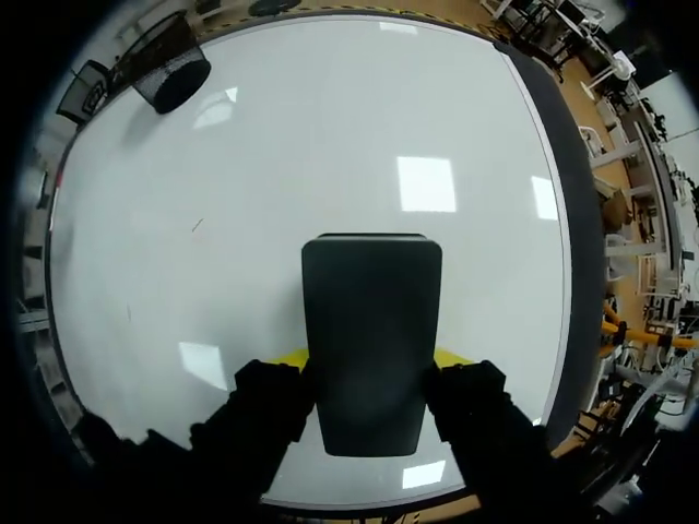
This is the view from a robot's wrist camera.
<question>Checking: how far is the dark rectangular block eraser at (371, 337) from my camera right now?</question>
<answer>about 0.076 m</answer>
<question>The dark rectangular block eraser at (371, 337) to the spot at pixel (380, 269), how far?</question>
<answer>about 0.024 m</answer>
<question>Determine the distance from the spot at pixel (370, 254) to the spot at pixel (358, 103).</question>
<answer>about 0.151 m</answer>
